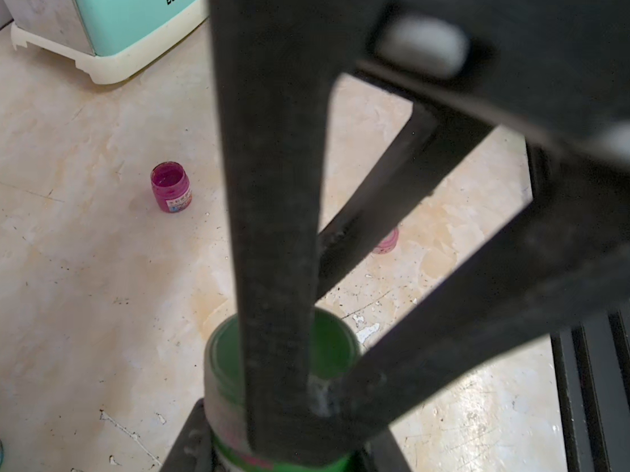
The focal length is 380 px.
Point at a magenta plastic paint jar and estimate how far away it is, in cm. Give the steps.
Pixel: (169, 181)
Edges: (166, 162), (176, 212)
Apparent size = √((176 − 166)² + (212 − 162)²) = 51 px
Real size ≈ 4.4 cm
Distance = focal length × real size / apparent size = 380 × 4.4 / 51 = 32.8 cm
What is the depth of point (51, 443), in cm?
24.5
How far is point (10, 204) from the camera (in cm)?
35.9
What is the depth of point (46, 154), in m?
0.40
